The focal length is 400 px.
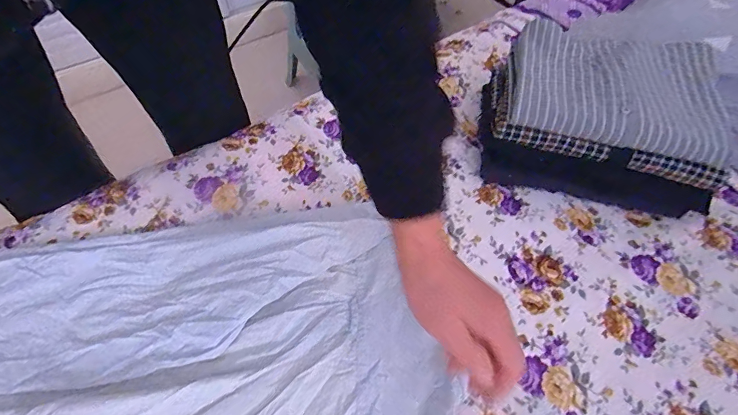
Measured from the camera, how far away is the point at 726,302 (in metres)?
0.47

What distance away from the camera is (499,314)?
31.3 centimetres

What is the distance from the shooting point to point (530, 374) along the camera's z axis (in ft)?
1.40

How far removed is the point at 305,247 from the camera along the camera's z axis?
1.536ft

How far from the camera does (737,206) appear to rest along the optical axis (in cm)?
54.4

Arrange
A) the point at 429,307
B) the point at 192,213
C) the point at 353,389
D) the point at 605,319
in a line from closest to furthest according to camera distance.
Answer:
the point at 429,307, the point at 353,389, the point at 605,319, the point at 192,213

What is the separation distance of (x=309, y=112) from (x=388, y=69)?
31.4 cm

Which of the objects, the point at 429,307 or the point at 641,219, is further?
the point at 641,219

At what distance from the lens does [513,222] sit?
0.51 metres

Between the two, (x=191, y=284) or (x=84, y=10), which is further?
(x=84, y=10)

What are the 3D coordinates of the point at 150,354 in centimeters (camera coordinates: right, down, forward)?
(-22.2, 14.9, 40.3)

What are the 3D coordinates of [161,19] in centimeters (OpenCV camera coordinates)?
(-28.6, -25.8, 53.6)

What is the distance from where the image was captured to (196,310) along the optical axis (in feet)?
1.40

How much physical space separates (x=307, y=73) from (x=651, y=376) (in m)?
1.16

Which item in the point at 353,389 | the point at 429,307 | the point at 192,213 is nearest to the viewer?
the point at 429,307

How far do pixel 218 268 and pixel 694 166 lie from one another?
56.4 centimetres

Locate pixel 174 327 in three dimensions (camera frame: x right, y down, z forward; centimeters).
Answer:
(-20.4, 12.6, 41.7)

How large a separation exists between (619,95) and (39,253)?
2.312ft

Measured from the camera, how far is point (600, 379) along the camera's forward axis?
42.4cm

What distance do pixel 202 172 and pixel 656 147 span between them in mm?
564

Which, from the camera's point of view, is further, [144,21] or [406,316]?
[144,21]

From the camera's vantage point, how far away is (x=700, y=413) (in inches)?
15.89

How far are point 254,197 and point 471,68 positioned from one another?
441 mm
